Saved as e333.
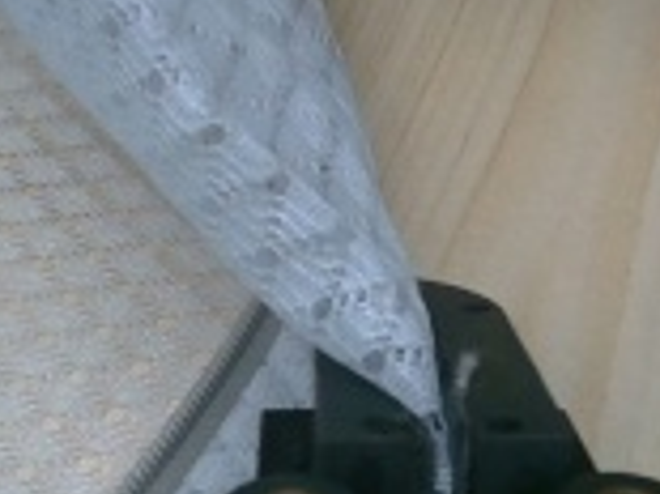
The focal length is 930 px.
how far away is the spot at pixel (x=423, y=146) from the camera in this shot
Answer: 12.9 cm
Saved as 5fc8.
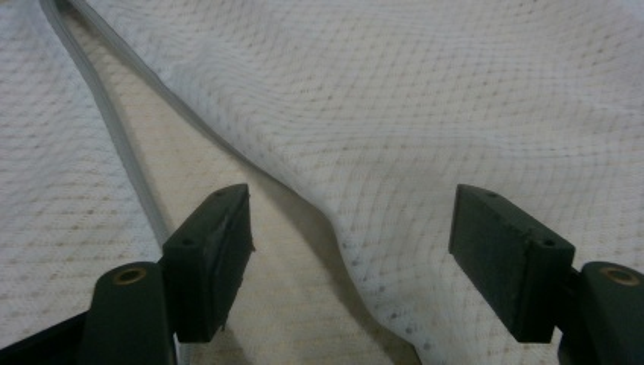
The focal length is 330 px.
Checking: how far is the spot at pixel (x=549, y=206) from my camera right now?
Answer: 14.1 cm
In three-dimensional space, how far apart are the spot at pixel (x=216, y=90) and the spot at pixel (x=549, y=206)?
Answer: 15.3 cm
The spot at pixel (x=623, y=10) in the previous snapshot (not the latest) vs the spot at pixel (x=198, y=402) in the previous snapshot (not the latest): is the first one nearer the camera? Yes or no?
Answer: no
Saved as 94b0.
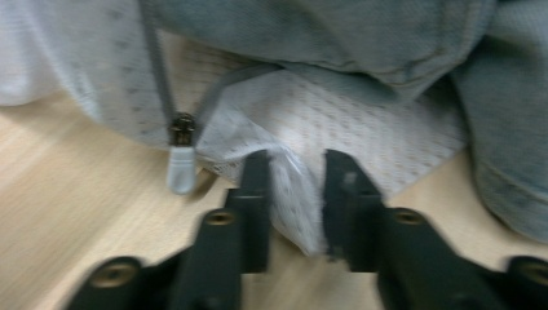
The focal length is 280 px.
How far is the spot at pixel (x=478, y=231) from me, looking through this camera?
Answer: 11.4 cm
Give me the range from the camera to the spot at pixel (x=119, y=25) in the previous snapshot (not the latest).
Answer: 16.2 cm
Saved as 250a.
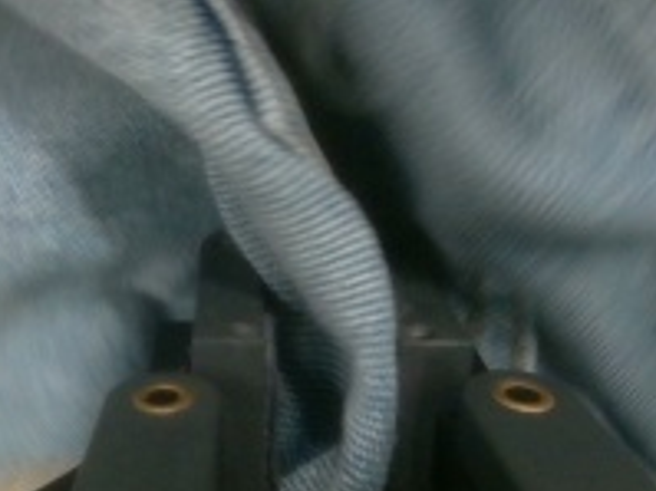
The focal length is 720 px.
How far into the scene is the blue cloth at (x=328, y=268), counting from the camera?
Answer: 8.1 cm
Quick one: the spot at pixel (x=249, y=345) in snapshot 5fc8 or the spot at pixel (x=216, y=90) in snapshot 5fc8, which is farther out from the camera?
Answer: the spot at pixel (x=216, y=90) in snapshot 5fc8
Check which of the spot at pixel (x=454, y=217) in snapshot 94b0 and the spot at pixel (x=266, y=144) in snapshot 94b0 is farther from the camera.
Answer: the spot at pixel (x=454, y=217) in snapshot 94b0
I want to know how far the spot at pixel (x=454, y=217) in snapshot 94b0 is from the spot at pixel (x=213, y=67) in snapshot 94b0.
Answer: 11.7 cm
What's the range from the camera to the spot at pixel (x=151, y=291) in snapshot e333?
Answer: 12.4 cm
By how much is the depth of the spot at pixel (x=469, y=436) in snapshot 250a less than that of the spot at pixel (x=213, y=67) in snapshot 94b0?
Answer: 4.6 cm
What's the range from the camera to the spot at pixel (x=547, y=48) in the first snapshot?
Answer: 13.4 cm
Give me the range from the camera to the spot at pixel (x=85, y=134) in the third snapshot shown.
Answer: 12.1 cm
